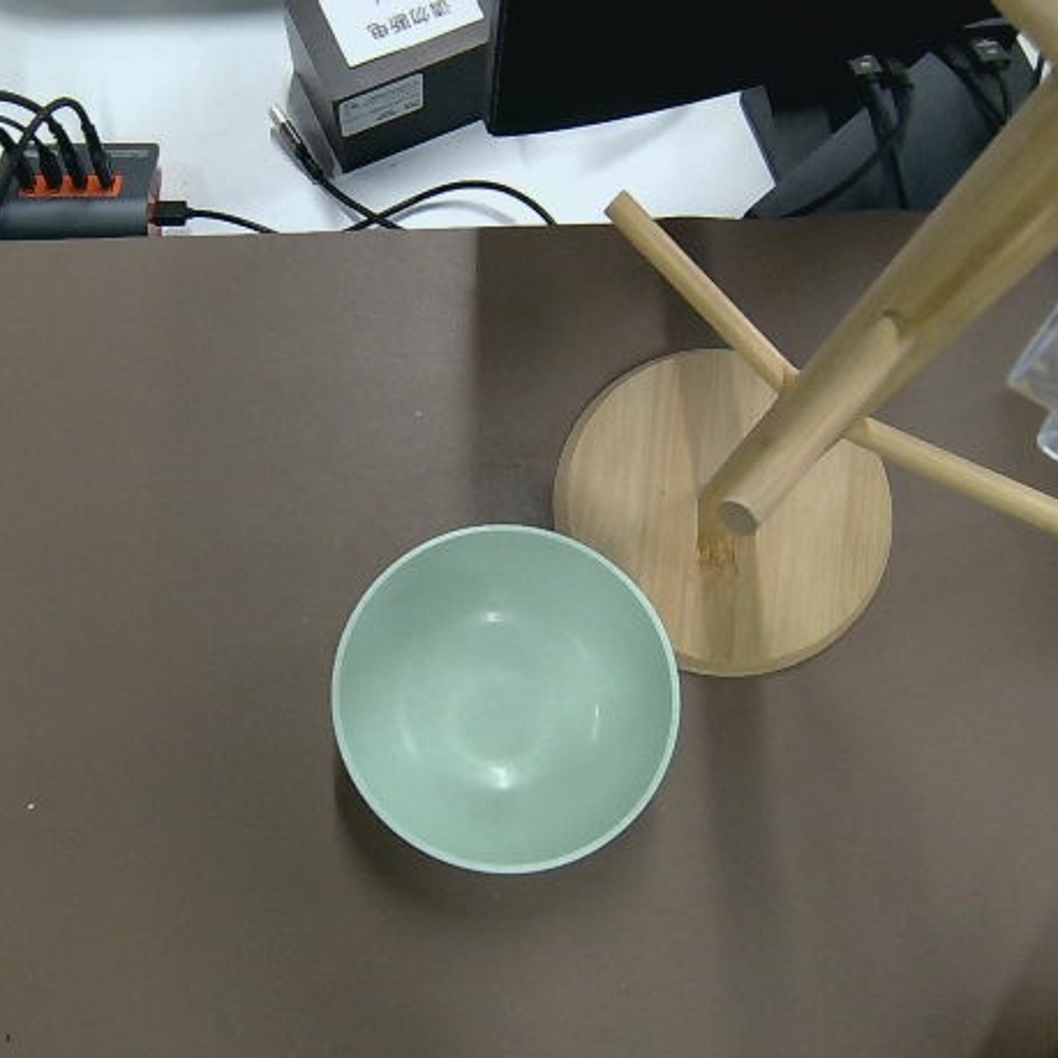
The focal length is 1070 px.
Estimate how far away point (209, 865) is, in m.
0.455
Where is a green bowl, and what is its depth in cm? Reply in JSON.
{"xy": [504, 675], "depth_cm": 46.1}
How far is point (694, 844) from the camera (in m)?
0.455
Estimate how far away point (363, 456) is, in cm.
49.6
